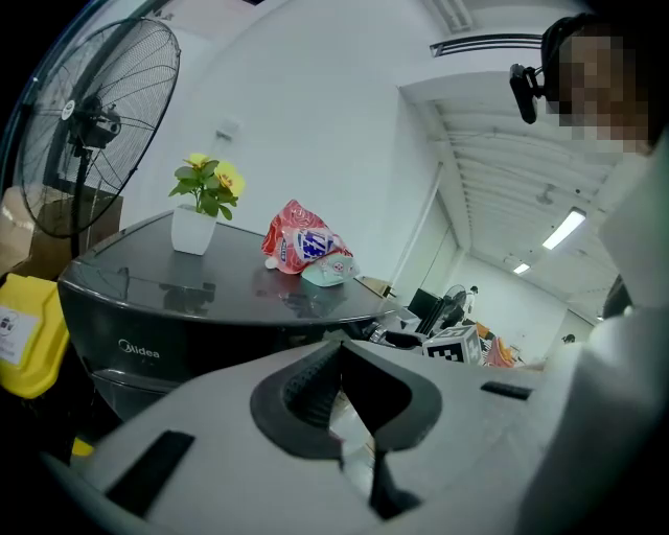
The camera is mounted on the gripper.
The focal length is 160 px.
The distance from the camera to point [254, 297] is 7.4 inches.
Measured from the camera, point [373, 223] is 53.1 inches away.
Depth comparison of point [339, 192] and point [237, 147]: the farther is point [339, 192].
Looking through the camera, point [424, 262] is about 113.1 inches away.
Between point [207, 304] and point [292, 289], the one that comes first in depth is point [207, 304].
